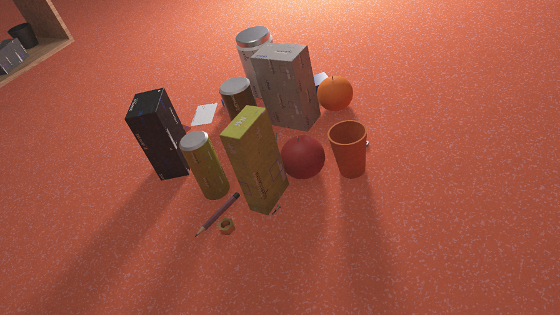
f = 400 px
Range to the cup at 350,152 in centimetres? No need to be exact. Answer: approximately 67 cm
How far does the box at 158,132 lie from the point of view of this shot in centimetres? No need to be exact. Answer: approximately 76 cm
I'd like the distance from the camera to the card at 204,114. Report lengths in centimetres. No need to be exact. Answer: approximately 99 cm
What's the camera's distance to the point at 378,276 in centimetres? No need to be exact. Answer: approximately 57 cm
Could you work out the distance between the box at 158,132 and the card at 204,114 in centimetres? No need to be exact. Answer: approximately 25 cm
Camera distance of the point at 295,112 in centimetres? No need to be exact. Answer: approximately 83 cm
